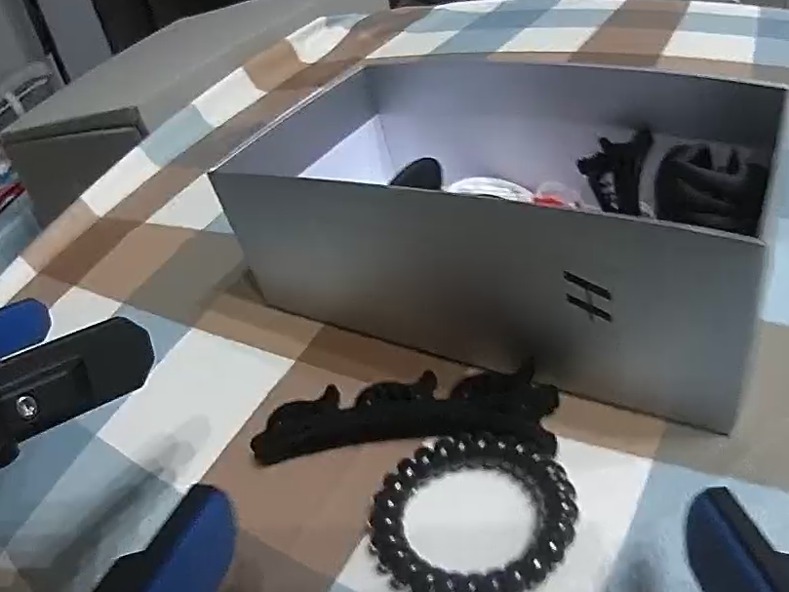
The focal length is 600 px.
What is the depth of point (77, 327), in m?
0.265
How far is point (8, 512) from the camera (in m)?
0.179
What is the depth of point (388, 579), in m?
0.143
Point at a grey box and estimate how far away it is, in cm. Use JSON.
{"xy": [633, 312], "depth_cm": 14.2}
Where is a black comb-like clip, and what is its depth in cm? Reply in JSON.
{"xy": [508, 405], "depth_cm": 16.3}
